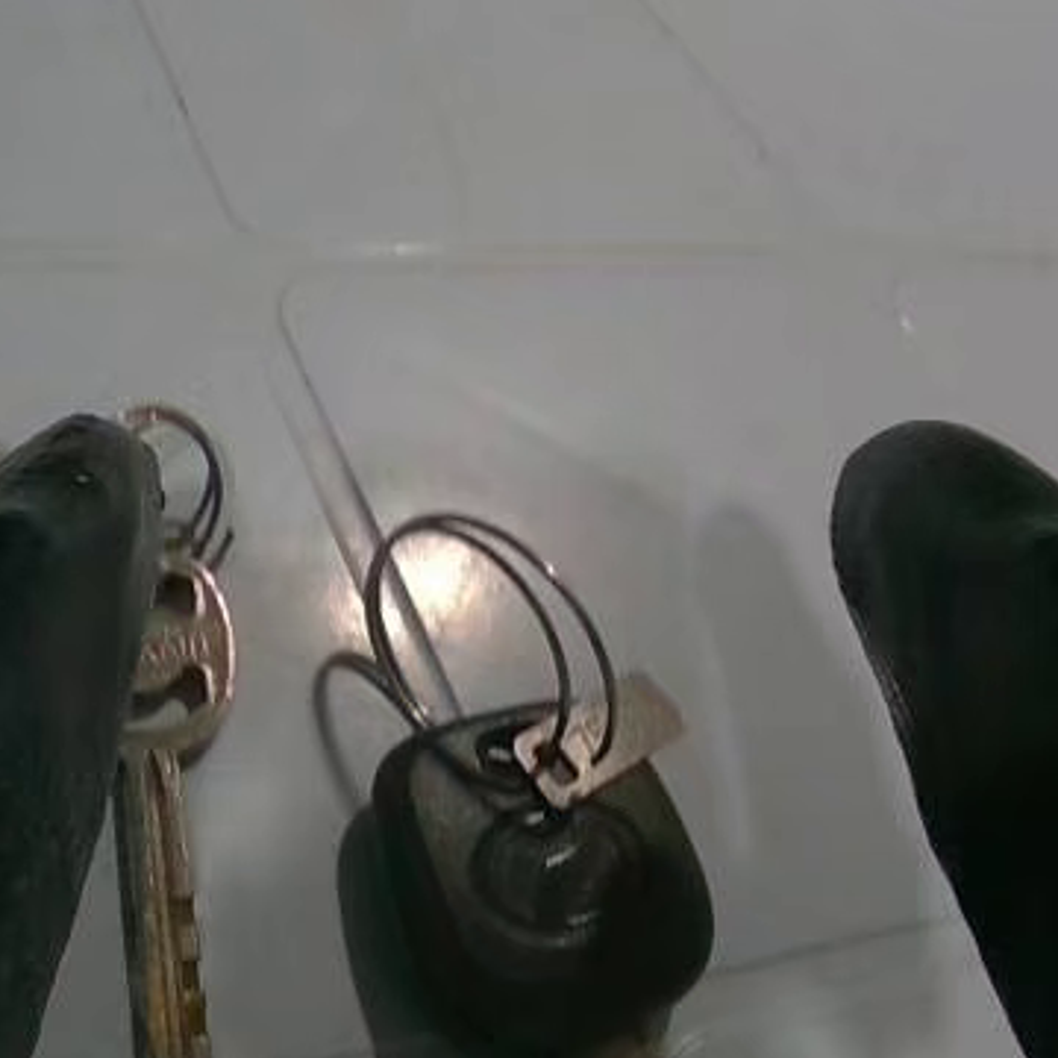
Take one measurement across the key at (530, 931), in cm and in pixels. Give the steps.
True size ≈ 3.0 cm
Edges: (417, 966), (704, 878)
Size in the image = √((704 − 417)² + (966 − 878)²) = 300 px
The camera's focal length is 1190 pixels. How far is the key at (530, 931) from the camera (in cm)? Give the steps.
Depth = focal length × true size / size in the image = 1190 × 3.0 / 300 = 11.9 cm
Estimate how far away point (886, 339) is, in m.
0.200
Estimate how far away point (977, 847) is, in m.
0.081
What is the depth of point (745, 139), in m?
0.228
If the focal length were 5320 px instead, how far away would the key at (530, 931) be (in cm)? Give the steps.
Depth = focal length × true size / size in the image = 5320 × 3.0 / 300 = 53.2 cm
